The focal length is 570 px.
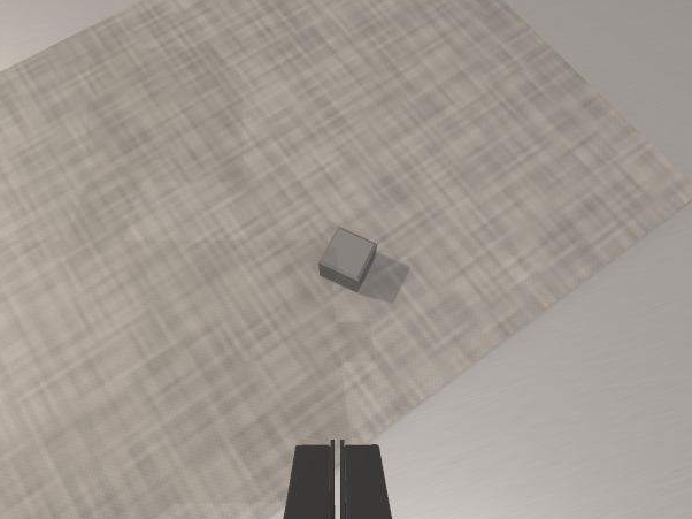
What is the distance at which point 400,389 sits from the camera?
23.6cm

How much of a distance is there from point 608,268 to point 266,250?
0.155 meters

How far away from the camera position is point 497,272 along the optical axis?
25.5 cm

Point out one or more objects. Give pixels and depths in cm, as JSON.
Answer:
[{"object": "cube", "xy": [347, 259], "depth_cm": 23.6}]

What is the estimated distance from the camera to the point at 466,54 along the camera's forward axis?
0.974ft

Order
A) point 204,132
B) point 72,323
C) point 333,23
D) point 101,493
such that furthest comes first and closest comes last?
point 333,23
point 204,132
point 72,323
point 101,493

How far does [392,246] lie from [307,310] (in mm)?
48

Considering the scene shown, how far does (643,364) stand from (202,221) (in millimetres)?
203

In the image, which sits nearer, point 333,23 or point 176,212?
point 176,212

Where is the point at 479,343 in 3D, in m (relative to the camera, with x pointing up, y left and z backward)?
(-0.036, -0.057, -0.243)

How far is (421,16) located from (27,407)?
0.267 m

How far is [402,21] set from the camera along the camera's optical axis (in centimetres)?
30.4

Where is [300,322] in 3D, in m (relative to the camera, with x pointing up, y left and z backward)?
(-0.027, 0.020, -0.246)

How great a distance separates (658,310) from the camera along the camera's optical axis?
0.251 metres

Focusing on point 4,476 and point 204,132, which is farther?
point 204,132

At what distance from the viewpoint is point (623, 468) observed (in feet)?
0.746

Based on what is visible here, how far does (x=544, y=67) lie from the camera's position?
294 mm

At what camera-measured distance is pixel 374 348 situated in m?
0.242
